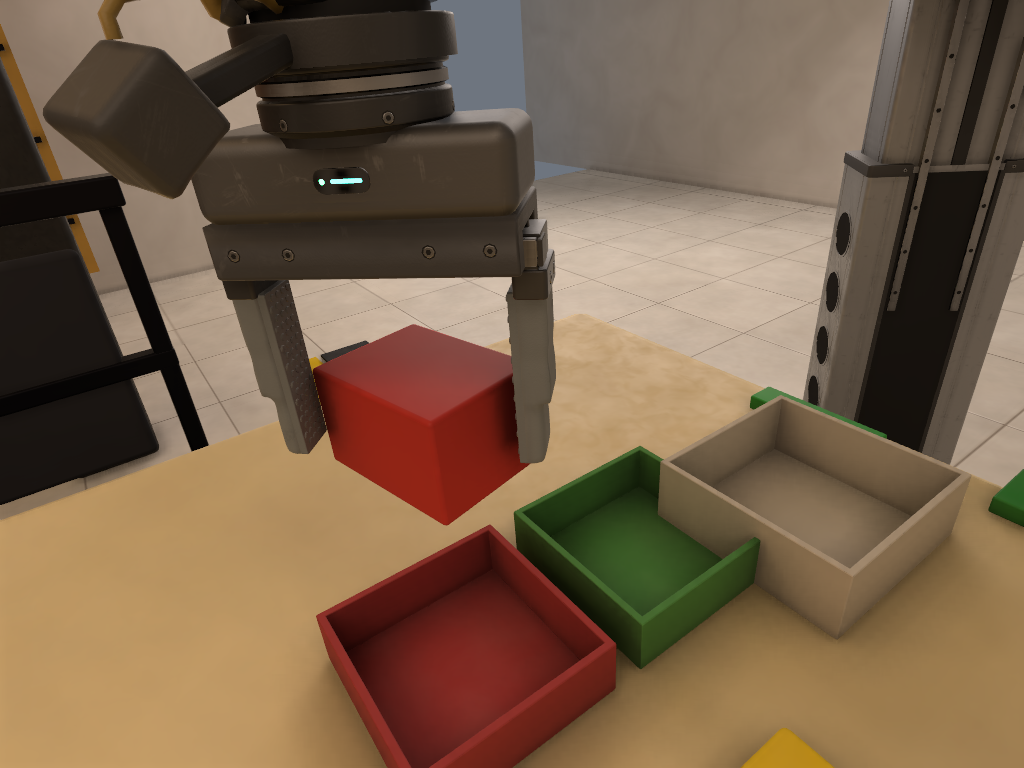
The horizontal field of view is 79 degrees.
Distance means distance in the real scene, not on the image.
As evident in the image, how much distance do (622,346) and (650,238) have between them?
3.10 metres

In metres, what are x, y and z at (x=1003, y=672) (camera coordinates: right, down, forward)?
(0.286, 0.168, 0.364)

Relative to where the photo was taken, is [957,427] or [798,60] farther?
[798,60]

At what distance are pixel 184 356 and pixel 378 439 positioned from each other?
2.76 m

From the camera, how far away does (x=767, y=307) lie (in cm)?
268.8

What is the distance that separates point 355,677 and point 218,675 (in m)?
0.12

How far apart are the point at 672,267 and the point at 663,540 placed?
2929 millimetres

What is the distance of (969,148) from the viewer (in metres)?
0.80

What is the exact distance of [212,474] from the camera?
59.5 cm

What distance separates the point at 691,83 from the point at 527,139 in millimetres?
4988

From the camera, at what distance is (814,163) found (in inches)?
157.47

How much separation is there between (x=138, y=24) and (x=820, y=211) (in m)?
3.99

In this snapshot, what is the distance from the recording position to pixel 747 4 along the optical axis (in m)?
4.01

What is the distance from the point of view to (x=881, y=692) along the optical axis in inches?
14.11

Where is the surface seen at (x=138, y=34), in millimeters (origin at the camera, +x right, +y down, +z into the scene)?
(-1900, -1778, 3180)

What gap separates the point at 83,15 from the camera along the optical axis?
9.953ft

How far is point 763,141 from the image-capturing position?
166.73 inches

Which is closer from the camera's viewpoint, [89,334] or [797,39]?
[89,334]

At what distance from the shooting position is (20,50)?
2.95m

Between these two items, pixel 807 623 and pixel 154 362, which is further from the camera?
pixel 154 362

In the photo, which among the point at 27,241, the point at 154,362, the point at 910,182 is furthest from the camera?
the point at 27,241

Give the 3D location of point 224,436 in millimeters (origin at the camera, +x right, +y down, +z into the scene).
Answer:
(-953, 174, 2072)

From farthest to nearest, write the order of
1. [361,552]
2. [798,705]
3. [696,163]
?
[696,163] → [361,552] → [798,705]
